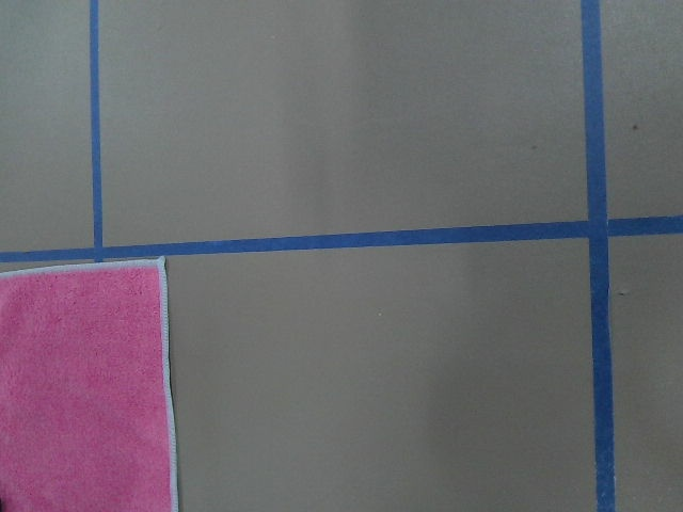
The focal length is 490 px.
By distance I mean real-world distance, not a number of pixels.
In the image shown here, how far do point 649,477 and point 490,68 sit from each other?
0.261 metres

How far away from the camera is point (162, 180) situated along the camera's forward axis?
41.3 cm

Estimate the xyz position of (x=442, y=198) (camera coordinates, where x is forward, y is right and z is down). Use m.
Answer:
(0.325, 0.066, -0.037)

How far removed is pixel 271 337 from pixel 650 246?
10.06 inches

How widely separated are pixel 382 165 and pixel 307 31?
0.119 m

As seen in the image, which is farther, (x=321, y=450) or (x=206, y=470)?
(x=206, y=470)

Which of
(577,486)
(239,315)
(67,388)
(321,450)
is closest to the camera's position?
(577,486)

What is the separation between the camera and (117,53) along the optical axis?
1.426ft

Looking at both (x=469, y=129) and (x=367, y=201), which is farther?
(x=367, y=201)

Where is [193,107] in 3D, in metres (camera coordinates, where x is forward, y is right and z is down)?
(0.403, -0.121, -0.120)

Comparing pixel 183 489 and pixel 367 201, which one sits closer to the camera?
pixel 367 201

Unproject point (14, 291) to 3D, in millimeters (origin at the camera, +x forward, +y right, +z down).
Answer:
(475, -317, 36)

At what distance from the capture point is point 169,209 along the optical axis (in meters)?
0.410

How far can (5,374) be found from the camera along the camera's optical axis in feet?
1.555

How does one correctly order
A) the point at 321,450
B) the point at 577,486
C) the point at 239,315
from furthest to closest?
the point at 239,315 → the point at 321,450 → the point at 577,486

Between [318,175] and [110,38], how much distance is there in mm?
245

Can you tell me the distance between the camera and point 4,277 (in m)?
0.483

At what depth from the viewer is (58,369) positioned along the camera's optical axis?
0.448 metres

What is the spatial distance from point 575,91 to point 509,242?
99mm

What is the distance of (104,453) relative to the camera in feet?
1.398

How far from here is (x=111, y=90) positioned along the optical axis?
43.6 centimetres

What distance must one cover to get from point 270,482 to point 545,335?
8.92 inches

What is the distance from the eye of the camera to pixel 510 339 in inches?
12.13
